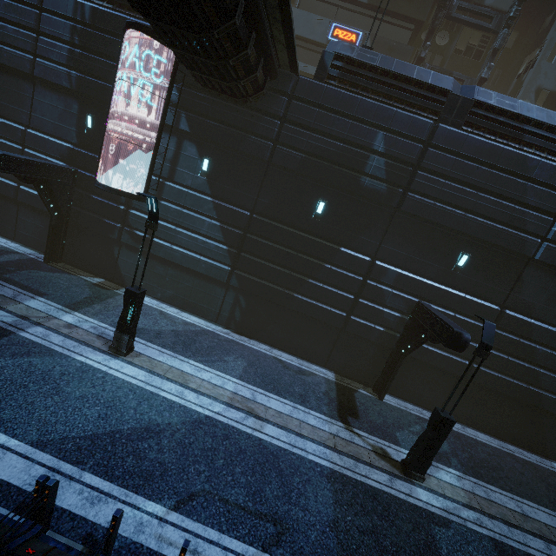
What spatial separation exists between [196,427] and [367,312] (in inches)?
343

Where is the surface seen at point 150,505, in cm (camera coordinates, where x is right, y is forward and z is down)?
(-267, 584, 477)

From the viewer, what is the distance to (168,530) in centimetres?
554

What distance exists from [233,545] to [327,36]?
26406 mm

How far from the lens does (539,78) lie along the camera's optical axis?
20.6 metres

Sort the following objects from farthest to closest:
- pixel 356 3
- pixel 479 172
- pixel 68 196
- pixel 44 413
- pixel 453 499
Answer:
pixel 356 3 → pixel 68 196 → pixel 479 172 → pixel 453 499 → pixel 44 413

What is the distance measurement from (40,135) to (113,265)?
23.0 ft

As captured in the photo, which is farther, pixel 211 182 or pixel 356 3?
pixel 356 3

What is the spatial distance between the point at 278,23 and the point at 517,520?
17938 mm

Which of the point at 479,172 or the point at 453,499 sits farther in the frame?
the point at 479,172

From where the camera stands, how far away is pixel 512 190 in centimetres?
1128

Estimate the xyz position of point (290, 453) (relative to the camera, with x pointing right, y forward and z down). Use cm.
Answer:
(38, 838, 527)

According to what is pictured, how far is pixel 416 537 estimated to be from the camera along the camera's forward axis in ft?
23.8

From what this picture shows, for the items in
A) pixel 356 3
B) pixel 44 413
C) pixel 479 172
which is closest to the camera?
pixel 44 413

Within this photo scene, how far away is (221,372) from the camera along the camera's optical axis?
35.6 feet

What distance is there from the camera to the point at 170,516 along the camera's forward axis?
18.9 feet

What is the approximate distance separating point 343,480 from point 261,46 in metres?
14.0

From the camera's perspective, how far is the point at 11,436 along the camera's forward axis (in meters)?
6.13

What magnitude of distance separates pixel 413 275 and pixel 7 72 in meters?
21.5

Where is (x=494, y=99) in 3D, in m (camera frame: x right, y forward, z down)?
(8.88, 11.38, -7.31)

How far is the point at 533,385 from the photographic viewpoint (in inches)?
501

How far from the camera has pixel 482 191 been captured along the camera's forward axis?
1162cm

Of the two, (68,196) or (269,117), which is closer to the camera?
(269,117)
